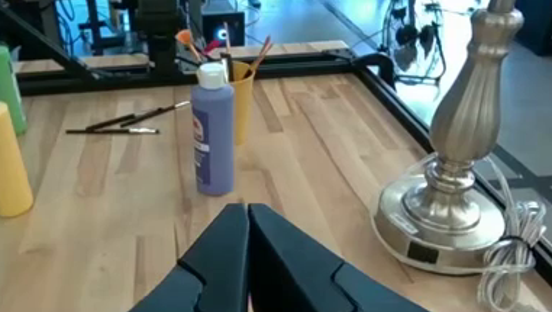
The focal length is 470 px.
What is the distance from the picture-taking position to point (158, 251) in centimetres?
50.0

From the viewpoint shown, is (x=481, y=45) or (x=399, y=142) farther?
(x=399, y=142)

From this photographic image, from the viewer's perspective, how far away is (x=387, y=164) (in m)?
0.667

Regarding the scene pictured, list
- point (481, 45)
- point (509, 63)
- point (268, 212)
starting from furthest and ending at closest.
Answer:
point (509, 63) → point (481, 45) → point (268, 212)

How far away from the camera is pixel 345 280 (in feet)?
0.235

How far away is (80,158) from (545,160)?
2182mm

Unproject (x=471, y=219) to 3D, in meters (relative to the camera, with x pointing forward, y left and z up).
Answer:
(0.502, -0.192, -0.063)

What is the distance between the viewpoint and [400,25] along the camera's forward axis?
8.864 feet

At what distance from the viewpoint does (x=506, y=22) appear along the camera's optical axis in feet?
1.357

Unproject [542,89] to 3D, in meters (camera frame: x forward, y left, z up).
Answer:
(2.935, -1.518, 0.386)

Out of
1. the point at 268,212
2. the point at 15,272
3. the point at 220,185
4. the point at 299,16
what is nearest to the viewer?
the point at 268,212

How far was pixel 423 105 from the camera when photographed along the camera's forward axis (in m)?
2.599

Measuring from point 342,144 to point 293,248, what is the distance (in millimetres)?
634

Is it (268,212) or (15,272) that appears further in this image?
(15,272)

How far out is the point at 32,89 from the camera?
81.4 centimetres

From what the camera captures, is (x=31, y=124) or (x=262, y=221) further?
(x=31, y=124)

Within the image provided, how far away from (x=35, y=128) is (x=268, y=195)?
404mm

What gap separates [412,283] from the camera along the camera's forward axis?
0.486 m

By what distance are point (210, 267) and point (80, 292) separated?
43.2 centimetres

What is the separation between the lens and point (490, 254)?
18.92 inches

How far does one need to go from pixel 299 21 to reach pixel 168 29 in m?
2.994

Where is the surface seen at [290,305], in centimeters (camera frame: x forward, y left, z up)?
(7.4, -0.2, -2.3)

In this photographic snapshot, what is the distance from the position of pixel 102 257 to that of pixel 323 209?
0.858 ft
